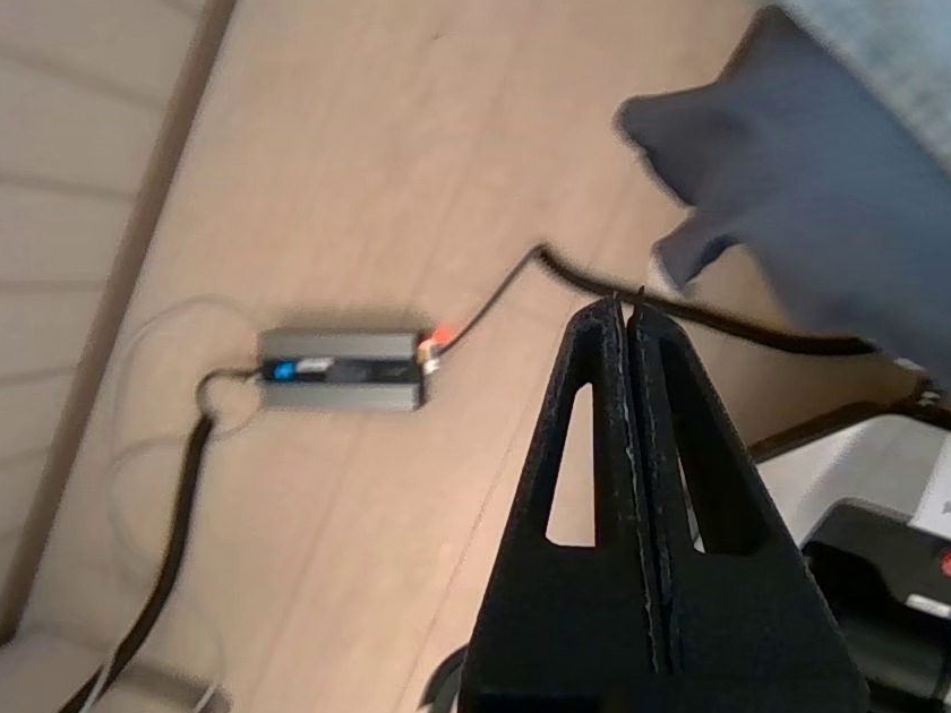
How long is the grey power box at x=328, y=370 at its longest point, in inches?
9.3 in
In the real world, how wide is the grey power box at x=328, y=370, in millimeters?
111 mm
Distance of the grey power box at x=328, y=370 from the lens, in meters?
1.062 m
